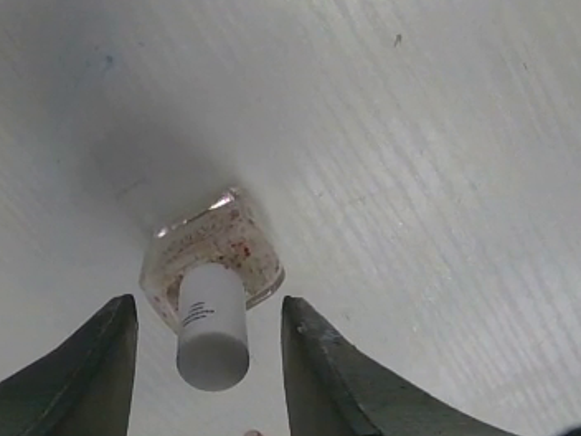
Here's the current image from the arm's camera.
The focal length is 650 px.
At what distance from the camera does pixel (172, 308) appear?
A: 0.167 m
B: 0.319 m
A

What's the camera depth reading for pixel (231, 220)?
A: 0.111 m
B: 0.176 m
B

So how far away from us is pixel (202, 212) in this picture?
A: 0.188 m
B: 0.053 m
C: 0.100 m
A

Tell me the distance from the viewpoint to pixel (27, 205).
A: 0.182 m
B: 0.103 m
A

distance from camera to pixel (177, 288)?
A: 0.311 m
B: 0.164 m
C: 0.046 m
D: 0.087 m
B

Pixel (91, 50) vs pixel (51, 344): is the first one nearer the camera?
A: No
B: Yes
B

